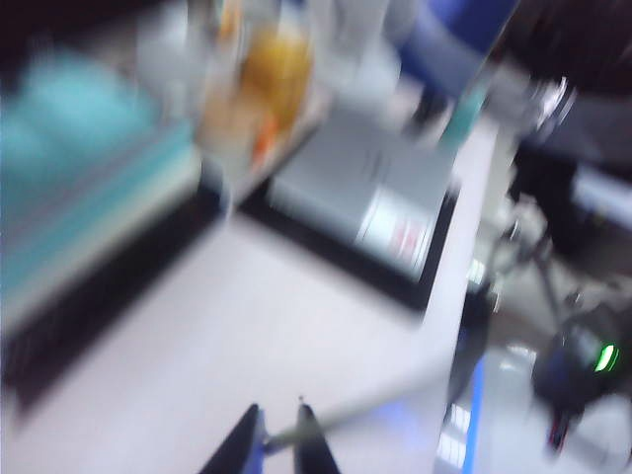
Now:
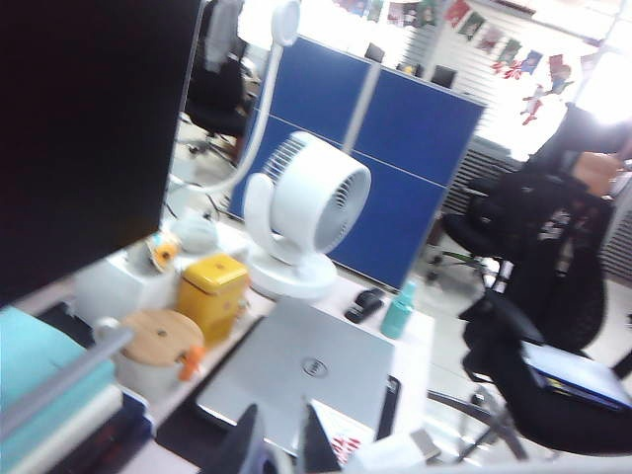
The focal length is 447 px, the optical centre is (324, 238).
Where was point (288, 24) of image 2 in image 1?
out of view
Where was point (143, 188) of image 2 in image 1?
out of view
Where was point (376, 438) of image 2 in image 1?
[433, 237]
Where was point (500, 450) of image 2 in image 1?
[525, 276]
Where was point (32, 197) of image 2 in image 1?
out of view
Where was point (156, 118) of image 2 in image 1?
out of view
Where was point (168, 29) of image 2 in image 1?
out of view
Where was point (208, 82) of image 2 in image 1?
out of view
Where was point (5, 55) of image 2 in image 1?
out of view
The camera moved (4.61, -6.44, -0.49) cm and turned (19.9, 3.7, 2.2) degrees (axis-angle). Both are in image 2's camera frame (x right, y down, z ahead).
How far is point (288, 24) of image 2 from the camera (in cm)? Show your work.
In image 1: out of view, so can't triangulate
Depth by eye ≈ 61.2 cm
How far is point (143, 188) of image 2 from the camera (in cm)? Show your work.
In image 1: out of view, so can't triangulate
Depth by eye ≈ 49.8 cm
